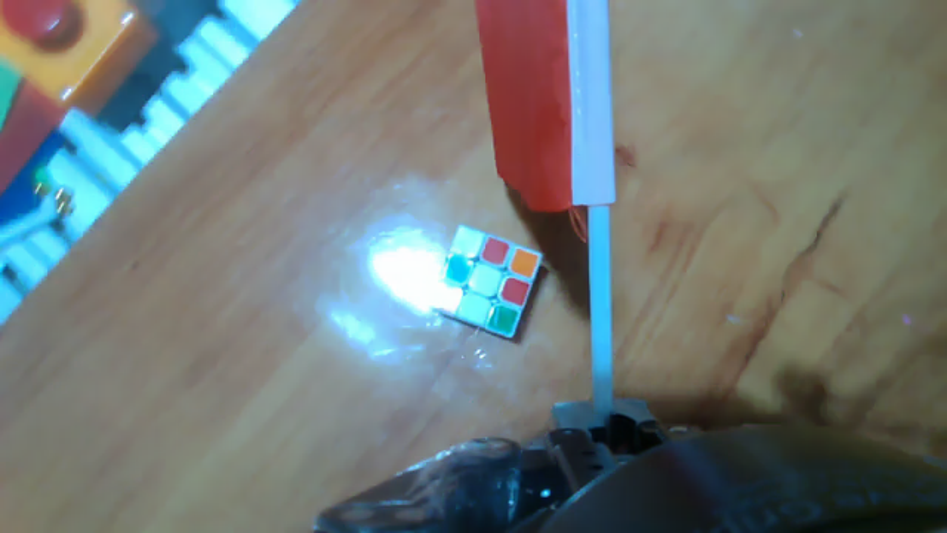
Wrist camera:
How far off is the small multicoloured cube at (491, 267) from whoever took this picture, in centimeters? 41.7 centimeters.
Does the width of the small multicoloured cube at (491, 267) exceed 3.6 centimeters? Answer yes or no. Yes.
